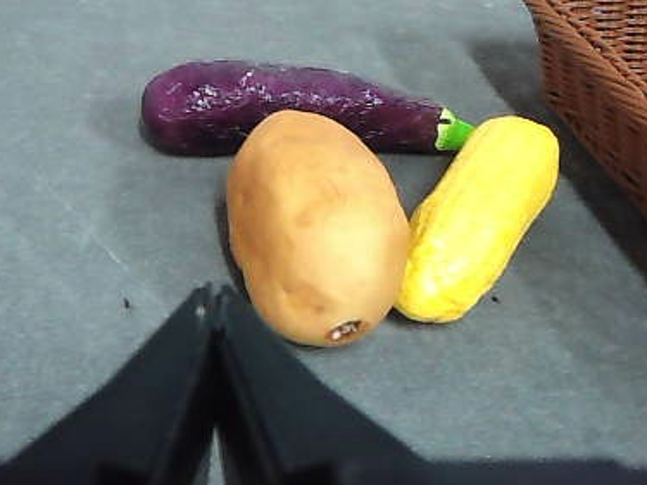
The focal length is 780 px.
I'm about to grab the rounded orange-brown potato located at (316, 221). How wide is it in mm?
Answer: That'd be about 60 millimetres.
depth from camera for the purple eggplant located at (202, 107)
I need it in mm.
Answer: It's roughly 333 millimetres from the lens.
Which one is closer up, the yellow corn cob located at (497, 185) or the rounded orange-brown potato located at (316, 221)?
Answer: Going with the rounded orange-brown potato.
